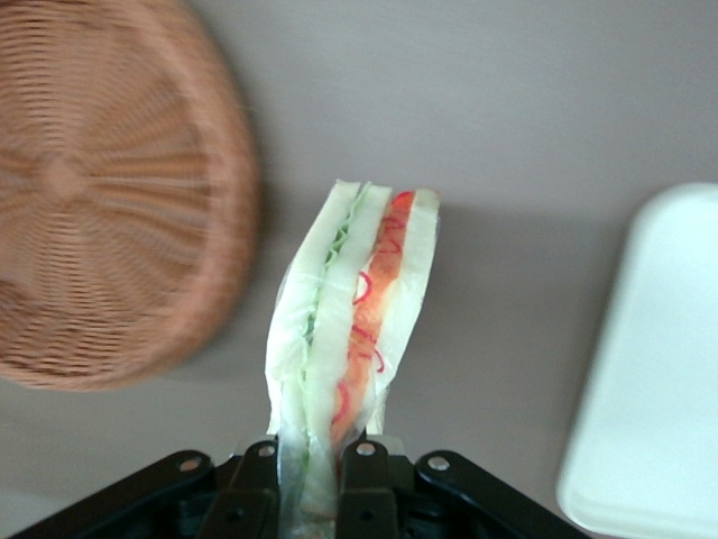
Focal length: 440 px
[request] Locate a sandwich with one point. Not visible? Then just say 'skip'.
[reply] (x=353, y=326)
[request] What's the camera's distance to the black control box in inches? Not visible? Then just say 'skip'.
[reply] skip
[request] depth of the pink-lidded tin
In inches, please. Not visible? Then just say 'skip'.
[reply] skip
